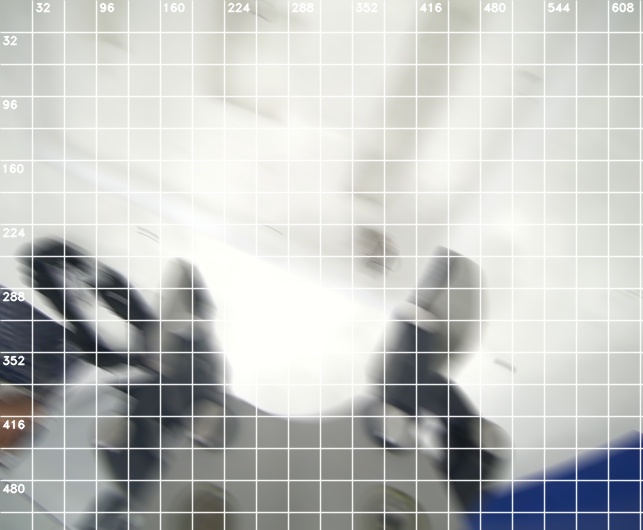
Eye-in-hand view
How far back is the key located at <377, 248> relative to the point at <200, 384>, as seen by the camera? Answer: Just about 7.4 cm.
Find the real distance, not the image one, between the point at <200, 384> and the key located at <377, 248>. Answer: About 10.8 cm, straight-line.
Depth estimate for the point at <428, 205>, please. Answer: Close to 13.6 cm.
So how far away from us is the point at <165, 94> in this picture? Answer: Depth: 12.9 cm.
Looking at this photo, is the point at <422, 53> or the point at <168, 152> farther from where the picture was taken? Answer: It would be the point at <168, 152>.
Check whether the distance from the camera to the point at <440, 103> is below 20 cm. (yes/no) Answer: Yes.
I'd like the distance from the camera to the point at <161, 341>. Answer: Its depth is about 8.5 cm.
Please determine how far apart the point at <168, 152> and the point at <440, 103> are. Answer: ~15.8 cm
